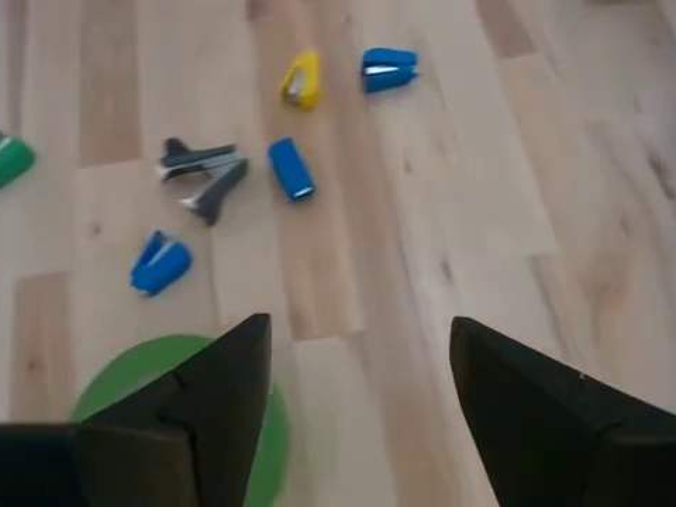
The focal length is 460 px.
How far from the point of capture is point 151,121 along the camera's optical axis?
32.7cm

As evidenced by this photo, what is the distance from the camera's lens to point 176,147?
29.4 centimetres

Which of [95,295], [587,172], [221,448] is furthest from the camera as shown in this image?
[587,172]

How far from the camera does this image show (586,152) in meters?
0.31

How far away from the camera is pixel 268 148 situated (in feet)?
1.04

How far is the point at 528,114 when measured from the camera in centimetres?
32.4

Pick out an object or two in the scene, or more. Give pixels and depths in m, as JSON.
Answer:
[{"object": "grey stapler remover", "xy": [202, 164], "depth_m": 0.297}]

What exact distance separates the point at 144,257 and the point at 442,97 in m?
0.23

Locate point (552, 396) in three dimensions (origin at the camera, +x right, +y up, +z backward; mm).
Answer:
(31, -21, -68)

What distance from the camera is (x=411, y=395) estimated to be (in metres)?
0.27

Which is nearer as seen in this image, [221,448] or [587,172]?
[221,448]

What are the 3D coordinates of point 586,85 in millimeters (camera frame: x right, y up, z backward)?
(176, 119, -330)

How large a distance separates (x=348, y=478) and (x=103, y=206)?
9.30 inches

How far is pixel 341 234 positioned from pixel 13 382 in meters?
0.22

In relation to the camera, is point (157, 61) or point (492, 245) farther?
point (157, 61)

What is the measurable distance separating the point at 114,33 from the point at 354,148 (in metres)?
0.22

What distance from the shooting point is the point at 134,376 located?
0.26 m

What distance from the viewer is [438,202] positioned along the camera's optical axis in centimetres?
30.4
